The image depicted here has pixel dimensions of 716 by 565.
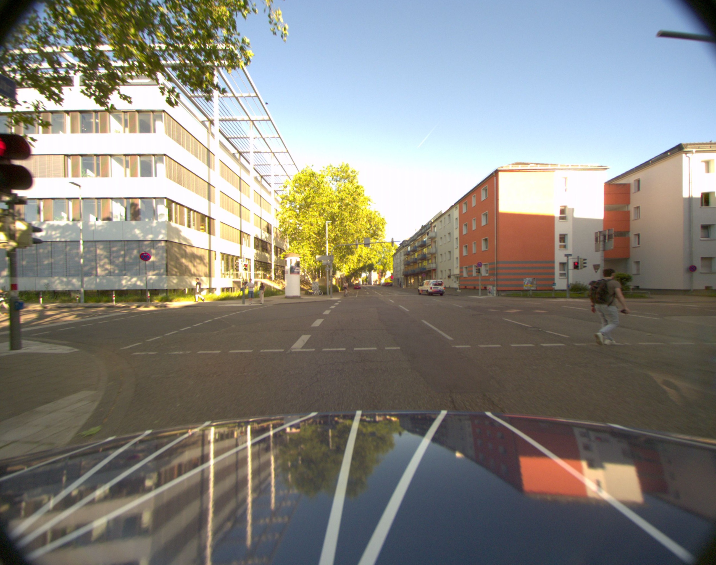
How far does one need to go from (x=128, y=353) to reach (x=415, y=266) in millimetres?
60541

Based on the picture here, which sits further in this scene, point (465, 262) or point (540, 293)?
point (465, 262)

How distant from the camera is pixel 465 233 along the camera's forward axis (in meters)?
32.6

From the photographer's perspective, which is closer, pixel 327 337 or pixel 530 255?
pixel 327 337

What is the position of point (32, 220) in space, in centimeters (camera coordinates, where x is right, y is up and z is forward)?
(-3292, 656, 2533)

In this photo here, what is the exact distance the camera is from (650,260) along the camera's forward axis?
24.0 meters

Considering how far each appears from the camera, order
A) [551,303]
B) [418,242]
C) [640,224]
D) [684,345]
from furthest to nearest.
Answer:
[418,242] > [640,224] > [551,303] > [684,345]

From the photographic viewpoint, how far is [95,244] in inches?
861

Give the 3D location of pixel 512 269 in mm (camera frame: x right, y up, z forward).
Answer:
(14877, 1493, 24366)

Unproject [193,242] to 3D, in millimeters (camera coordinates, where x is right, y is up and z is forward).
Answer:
(-16624, 4246, 25223)

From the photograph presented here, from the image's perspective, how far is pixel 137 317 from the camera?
1153 centimetres

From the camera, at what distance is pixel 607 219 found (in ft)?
84.8

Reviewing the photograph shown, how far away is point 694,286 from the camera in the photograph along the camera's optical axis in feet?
70.1

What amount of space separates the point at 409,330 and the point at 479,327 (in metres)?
2.57

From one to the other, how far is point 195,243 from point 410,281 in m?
55.1

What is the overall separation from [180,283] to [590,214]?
129 ft

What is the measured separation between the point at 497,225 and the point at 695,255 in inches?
615

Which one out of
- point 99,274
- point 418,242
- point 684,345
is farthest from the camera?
point 418,242

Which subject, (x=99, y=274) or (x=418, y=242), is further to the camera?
(x=418, y=242)

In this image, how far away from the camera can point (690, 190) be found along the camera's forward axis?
2129 cm

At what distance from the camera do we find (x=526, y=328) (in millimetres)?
8305

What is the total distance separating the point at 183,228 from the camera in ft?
78.2

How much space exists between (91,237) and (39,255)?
5.19 meters
